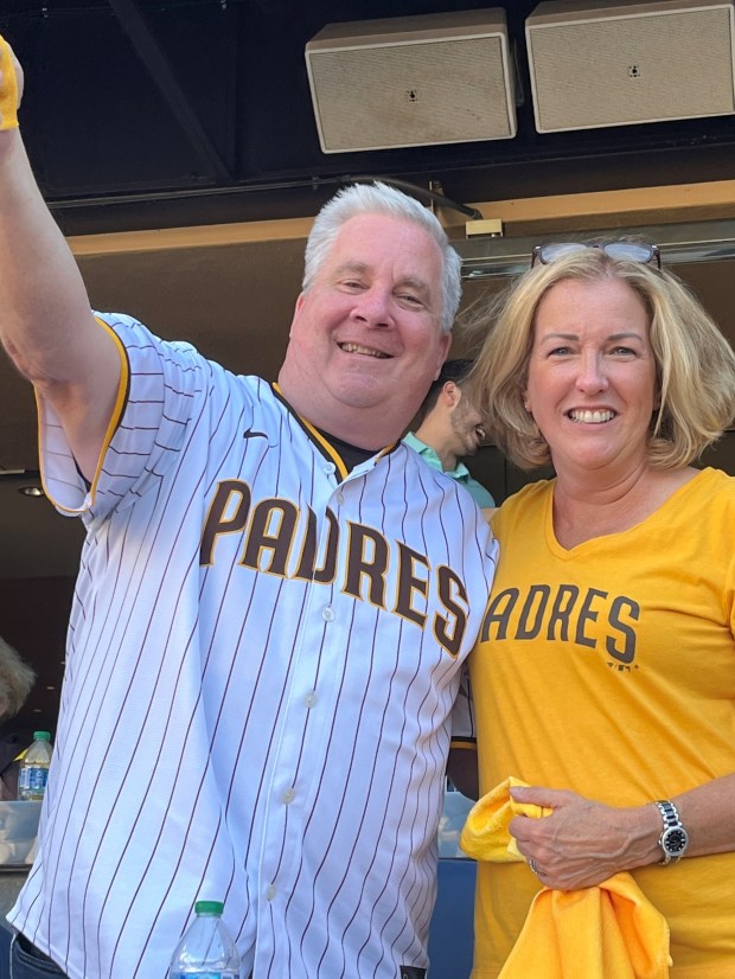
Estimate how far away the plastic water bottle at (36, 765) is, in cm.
451.6
